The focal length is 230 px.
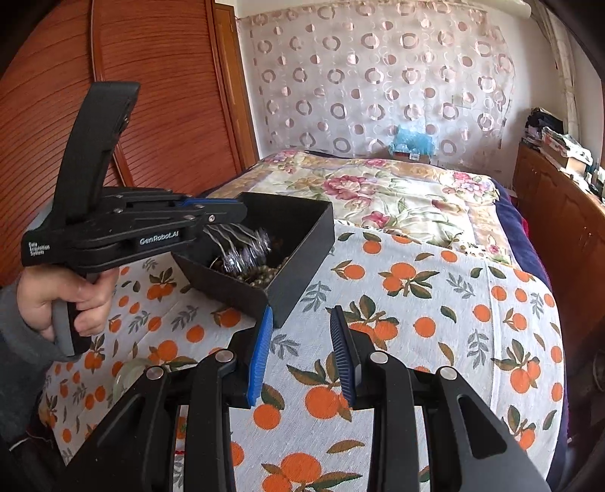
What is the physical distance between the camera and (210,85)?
0.95 m

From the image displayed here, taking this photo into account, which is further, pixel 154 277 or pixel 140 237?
pixel 154 277

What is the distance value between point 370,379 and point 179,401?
0.07 m

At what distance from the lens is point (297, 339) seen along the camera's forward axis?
192mm

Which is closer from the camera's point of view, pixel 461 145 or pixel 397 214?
pixel 397 214

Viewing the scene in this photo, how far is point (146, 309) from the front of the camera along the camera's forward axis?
23.8 cm

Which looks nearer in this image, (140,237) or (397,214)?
(140,237)

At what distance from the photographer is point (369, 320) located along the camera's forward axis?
0.20 m

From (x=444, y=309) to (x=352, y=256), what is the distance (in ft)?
0.38

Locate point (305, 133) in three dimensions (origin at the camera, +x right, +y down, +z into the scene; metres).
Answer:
(0.037, -1.140, 1.974)

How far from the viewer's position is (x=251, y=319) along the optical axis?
21.4cm

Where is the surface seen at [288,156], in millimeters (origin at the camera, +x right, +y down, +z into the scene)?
(-81, -609, 1354)

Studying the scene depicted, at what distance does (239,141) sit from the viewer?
1282 millimetres

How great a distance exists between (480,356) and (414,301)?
87mm

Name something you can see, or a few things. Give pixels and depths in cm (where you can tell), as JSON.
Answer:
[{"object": "comb", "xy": [244, 252], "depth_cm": 23.4}, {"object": "pale green bangle", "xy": [131, 373]}, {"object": "box", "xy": [303, 261], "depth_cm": 20.6}, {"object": "brown bead strands", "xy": [265, 276]}, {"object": "orange-print cloth", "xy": [435, 322], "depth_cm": 17.9}]

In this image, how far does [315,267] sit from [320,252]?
0.056ft

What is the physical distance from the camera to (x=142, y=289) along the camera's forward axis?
0.868ft

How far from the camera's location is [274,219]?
0.933ft
